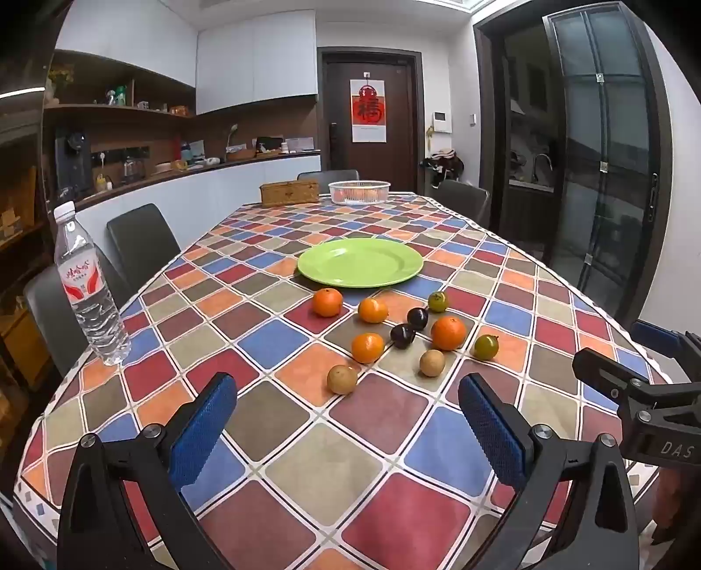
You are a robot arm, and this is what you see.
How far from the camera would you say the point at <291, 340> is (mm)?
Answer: Maybe 311mm.
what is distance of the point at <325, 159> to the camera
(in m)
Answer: Roughly 2.158m from the viewpoint.
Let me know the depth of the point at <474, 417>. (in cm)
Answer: Close to 9.1cm.
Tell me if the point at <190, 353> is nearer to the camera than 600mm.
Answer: Yes.
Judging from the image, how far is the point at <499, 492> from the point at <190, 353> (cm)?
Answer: About 35.1cm apart.
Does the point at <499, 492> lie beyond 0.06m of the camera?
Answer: Yes.
